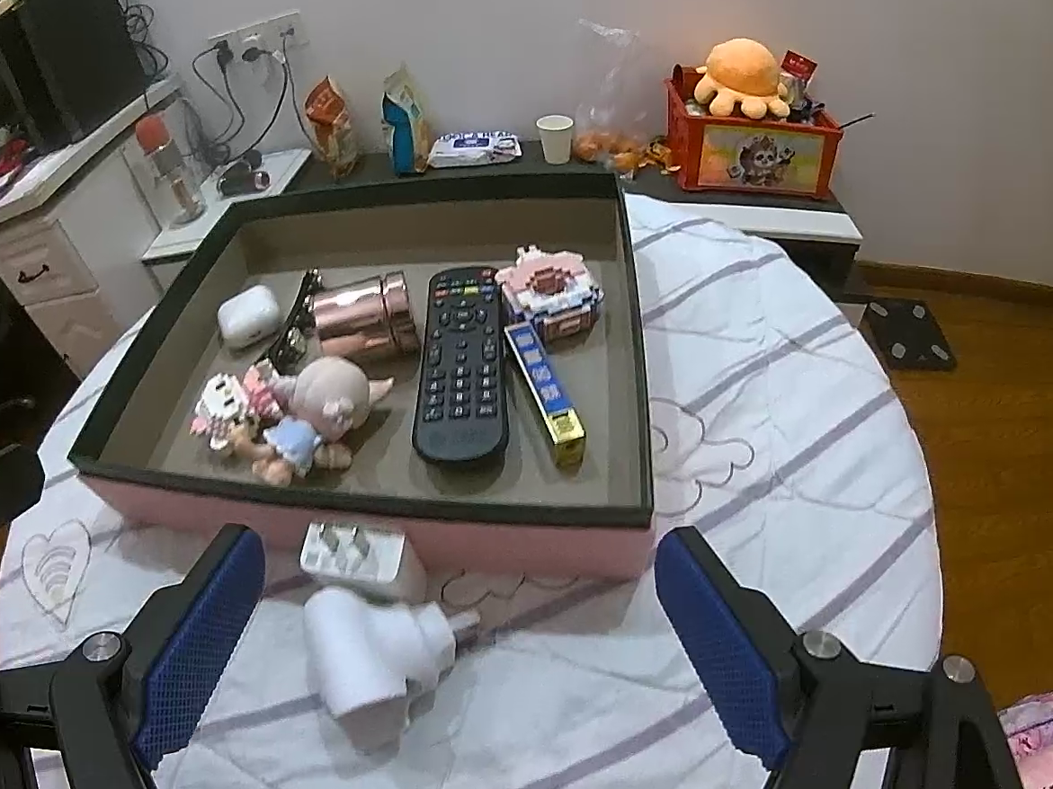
Someone sharing the camera's viewpoint is told to glance toward the rose-gold cylinder at column 364, row 319. With 12 o'clock straight ahead, should they glance nearer 3 o'clock or 9 o'clock?
9 o'clock.
Within the frame, could more equal-width items be lined up side by side to the left of the doll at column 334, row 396 than to its right?
No.
In which direction, right or left, would the doll travel across the frame if it were brought toward the middle?
Right.
